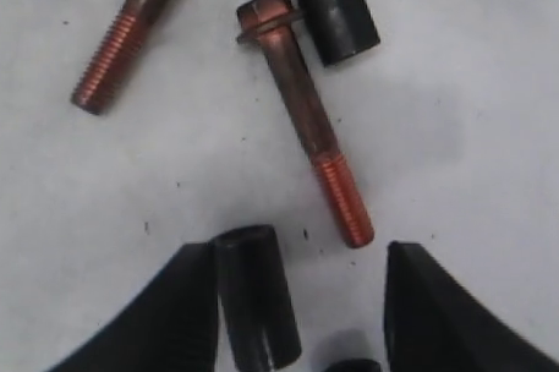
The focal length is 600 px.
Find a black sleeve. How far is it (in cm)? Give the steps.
Location: (256, 299)
Opposite edges: (239, 227), (271, 371)
Size in pixels = √((271 − 239)² + (371 − 227)²) = 148 px
True size ≈ 3.5 cm
Distance = focal length × true size / size in pixels = 600 × 3.5 / 148 = 14.2 cm
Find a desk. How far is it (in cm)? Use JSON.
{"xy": [540, 163], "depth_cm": 19.1}
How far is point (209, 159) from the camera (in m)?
0.161
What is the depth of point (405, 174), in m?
0.177
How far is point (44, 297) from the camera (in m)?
0.148
